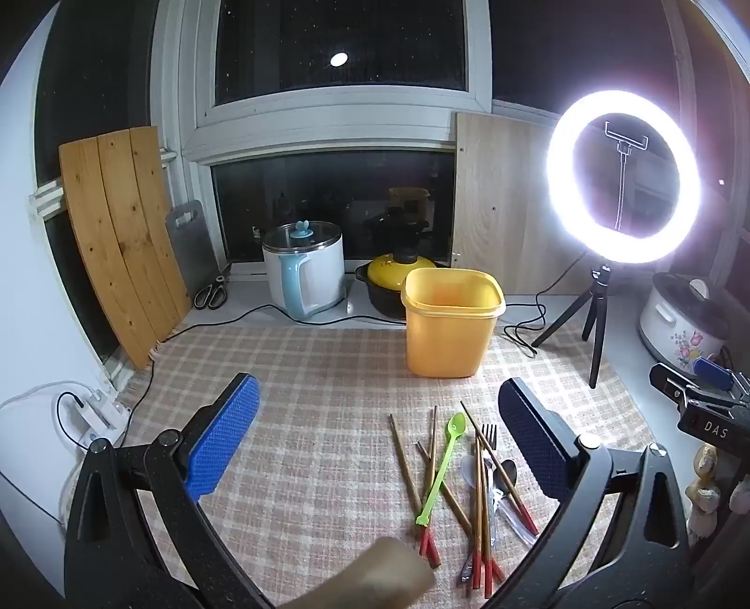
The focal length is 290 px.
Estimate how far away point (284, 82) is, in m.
0.49
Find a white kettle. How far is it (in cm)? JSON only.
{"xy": [303, 254], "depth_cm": 50.8}
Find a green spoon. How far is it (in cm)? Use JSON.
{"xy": [457, 426], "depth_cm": 35.4}
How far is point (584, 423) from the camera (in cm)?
32.8
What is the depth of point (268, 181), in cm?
64.4
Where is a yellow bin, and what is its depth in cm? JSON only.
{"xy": [451, 341], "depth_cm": 38.7}
